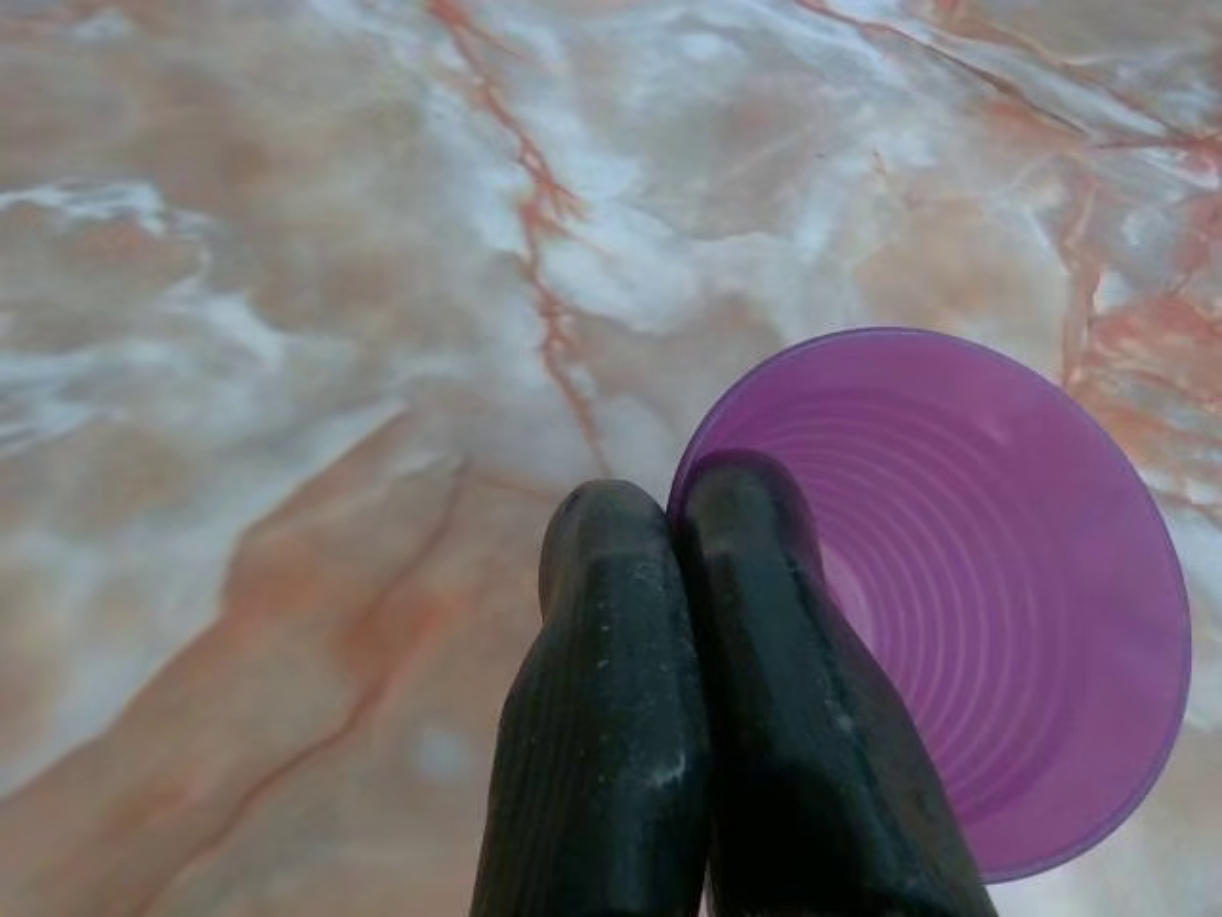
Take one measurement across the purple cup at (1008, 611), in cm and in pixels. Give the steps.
True size ≈ 7.6 cm
Edges: (784, 352), (1153, 780)
Apparent size = √((1153 − 784)² + (780 − 352)²) = 565 px
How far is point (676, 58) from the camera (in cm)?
33.1
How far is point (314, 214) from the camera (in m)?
0.24
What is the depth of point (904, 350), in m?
0.13
